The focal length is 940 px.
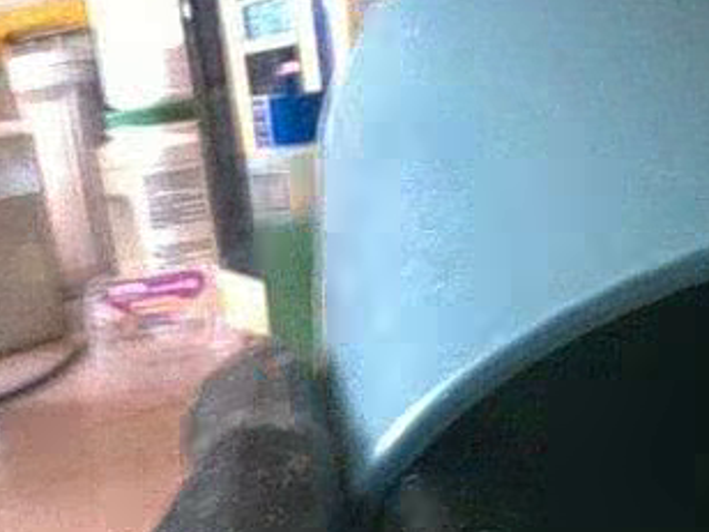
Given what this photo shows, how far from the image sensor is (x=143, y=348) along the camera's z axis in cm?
70.3

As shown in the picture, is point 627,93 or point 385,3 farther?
point 385,3

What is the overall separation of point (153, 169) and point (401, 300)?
749 mm

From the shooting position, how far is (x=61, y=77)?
2.878 ft

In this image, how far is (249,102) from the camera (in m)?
0.63

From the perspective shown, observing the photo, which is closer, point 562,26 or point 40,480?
point 562,26

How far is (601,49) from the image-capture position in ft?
0.24

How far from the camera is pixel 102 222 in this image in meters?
0.90

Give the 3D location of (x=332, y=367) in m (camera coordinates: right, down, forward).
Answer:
(-0.002, 0.008, 0.073)

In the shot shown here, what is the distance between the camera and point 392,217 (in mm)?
74

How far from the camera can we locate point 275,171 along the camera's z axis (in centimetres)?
49.2

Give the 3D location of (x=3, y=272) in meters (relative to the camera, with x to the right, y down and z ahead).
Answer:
(-0.306, 0.006, 0.788)

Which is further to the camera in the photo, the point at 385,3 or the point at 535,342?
the point at 385,3

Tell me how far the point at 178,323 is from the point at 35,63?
1.134ft

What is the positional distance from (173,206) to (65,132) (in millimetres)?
168

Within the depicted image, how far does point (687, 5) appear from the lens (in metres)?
0.07

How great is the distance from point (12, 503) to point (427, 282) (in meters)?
0.48

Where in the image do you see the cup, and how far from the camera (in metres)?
[622,183], 0.061 metres
